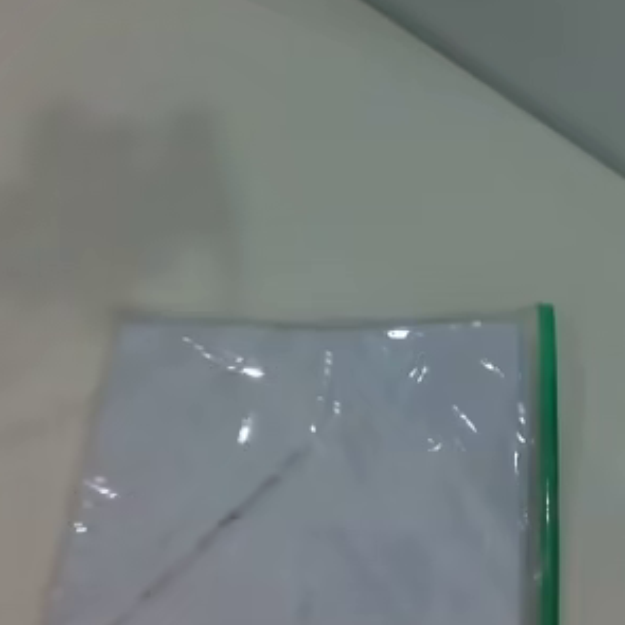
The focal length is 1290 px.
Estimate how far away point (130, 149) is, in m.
0.76
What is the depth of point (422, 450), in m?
0.66
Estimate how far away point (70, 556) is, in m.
0.61
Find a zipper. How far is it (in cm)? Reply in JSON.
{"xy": [545, 511], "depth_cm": 64.1}
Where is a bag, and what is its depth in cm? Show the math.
Location: (314, 534)
Opposite edges: (73, 514), (554, 514)
Size in pixels = 554 - 73 = 481 px
Actual size ≈ 23.2 cm
Distance = focal length × actual size / size in pixels = 1290 × 23.2 / 481 = 62.2 cm
